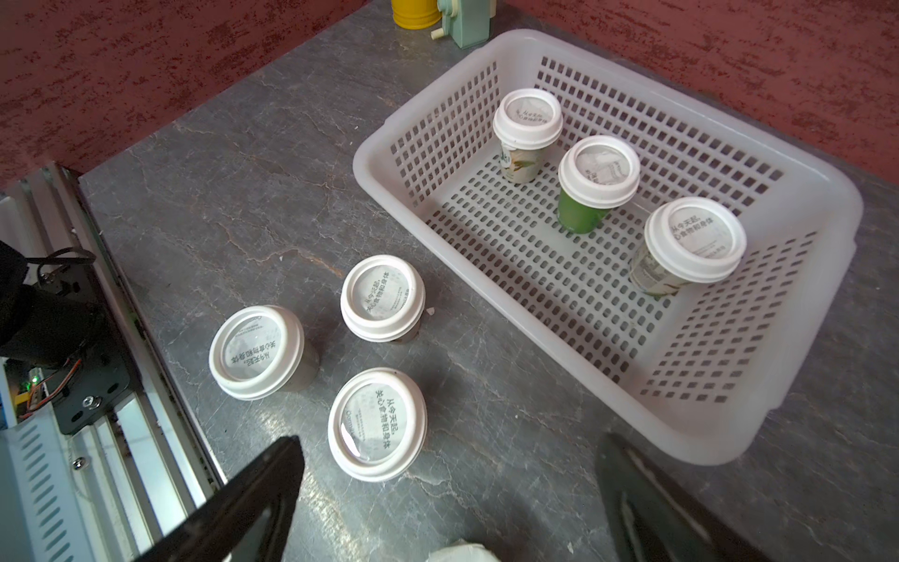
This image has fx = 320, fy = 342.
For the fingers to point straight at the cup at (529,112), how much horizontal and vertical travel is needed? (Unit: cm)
Right by 8.8 centimetres, up by 8.3 centimetres

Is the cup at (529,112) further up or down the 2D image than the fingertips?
Up

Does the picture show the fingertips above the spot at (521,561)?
Yes

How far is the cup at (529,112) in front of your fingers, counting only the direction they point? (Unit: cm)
31.4 centimetres

